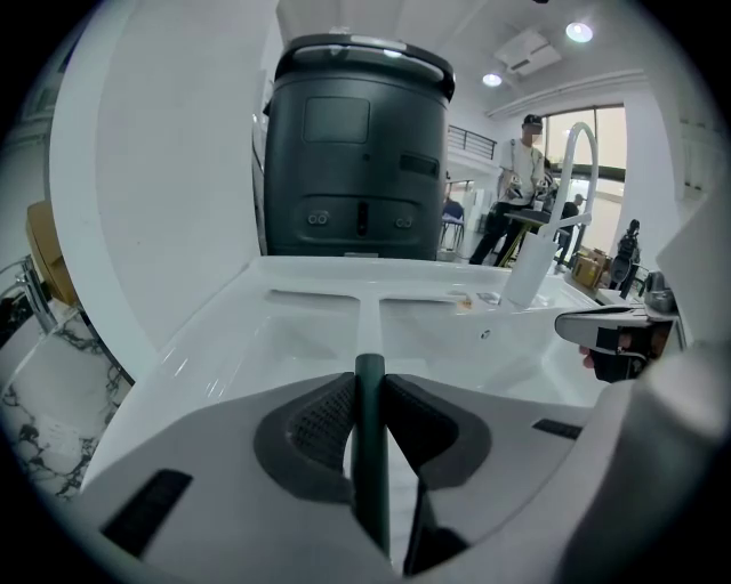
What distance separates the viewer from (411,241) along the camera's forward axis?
19.25 inches

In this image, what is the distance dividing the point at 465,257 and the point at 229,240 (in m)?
2.70

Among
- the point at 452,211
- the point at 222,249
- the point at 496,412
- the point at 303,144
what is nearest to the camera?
the point at 496,412

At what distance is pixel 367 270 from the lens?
0.850 ft

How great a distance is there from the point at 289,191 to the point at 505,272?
0.52m

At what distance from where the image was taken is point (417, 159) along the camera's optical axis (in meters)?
0.38

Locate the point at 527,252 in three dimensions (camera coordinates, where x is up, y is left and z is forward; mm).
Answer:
(57, -242, 205)

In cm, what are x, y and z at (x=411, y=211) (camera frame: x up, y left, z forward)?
(21.7, -12.1, 44.7)

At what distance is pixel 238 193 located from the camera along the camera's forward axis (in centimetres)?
19.8

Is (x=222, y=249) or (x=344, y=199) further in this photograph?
(x=344, y=199)

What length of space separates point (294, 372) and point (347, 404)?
119mm

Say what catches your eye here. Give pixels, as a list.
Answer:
- squeegee (369, 478)

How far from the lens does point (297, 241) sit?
43.8 cm

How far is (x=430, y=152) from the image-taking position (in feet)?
1.24

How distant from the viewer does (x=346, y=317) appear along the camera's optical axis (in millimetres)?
195

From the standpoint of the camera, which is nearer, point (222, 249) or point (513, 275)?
point (222, 249)

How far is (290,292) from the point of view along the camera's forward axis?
20.5 centimetres

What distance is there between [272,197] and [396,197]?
328mm
